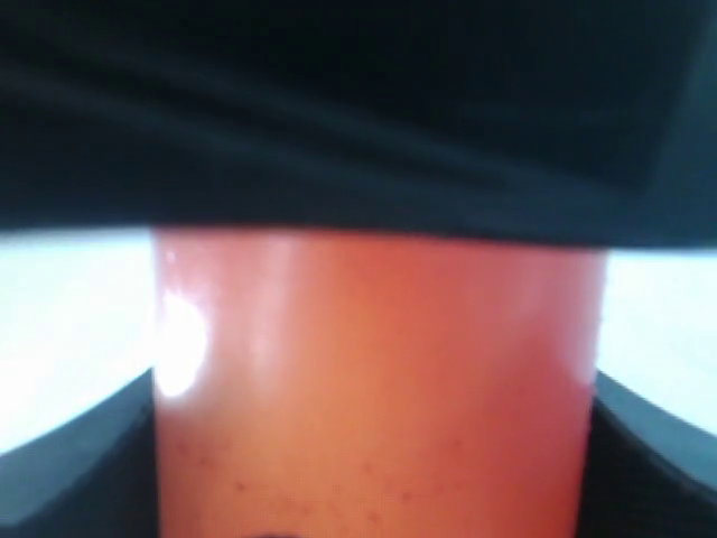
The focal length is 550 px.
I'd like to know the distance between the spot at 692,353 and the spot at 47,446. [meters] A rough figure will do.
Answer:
approx 0.40 m
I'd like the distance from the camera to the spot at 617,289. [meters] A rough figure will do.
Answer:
0.38 m.
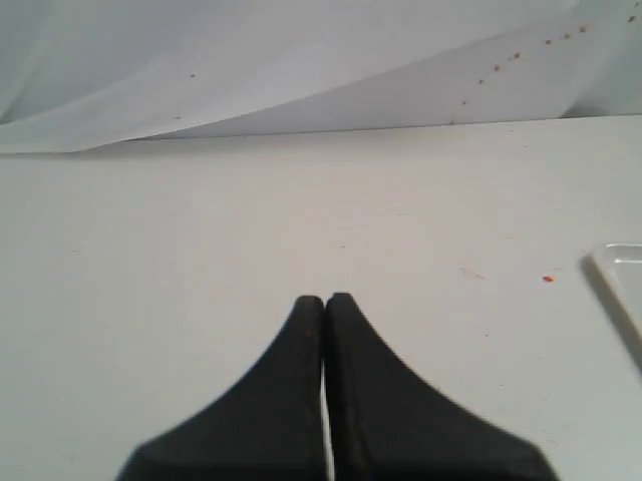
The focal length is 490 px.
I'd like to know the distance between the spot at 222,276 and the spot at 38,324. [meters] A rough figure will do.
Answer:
approx 0.14 m
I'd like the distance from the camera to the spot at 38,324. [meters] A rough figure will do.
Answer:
0.37 m.
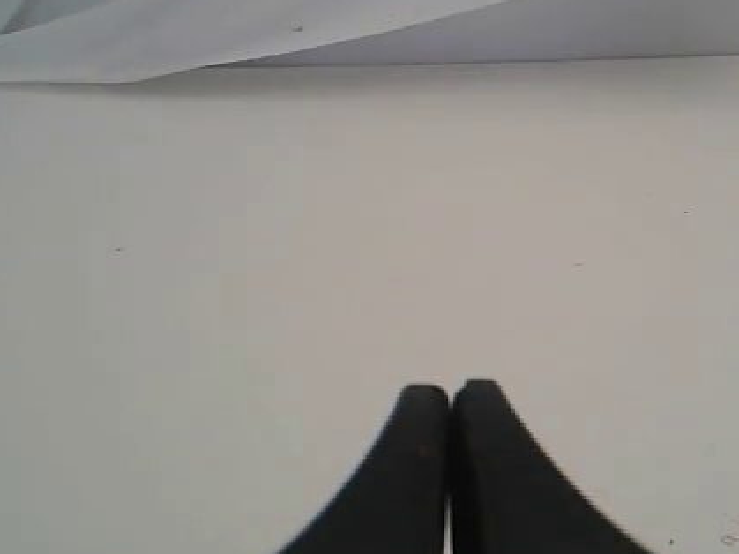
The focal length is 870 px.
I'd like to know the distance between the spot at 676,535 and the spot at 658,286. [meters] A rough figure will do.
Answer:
approx 0.15 m
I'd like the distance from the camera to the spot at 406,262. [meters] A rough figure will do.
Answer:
0.45 m.
